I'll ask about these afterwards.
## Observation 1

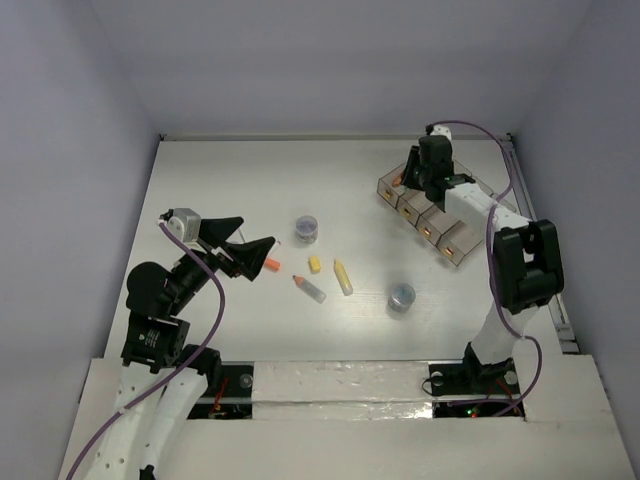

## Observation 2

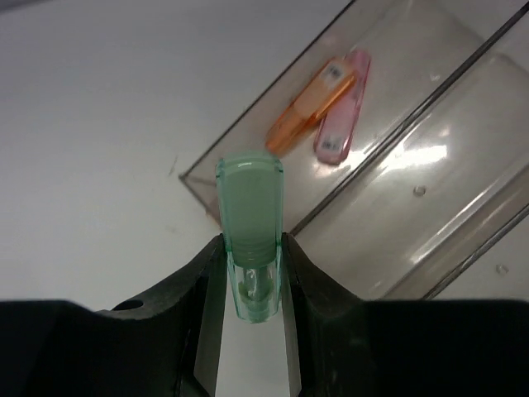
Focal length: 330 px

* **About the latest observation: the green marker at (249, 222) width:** 25 mm
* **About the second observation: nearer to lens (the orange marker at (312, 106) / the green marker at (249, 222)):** the green marker
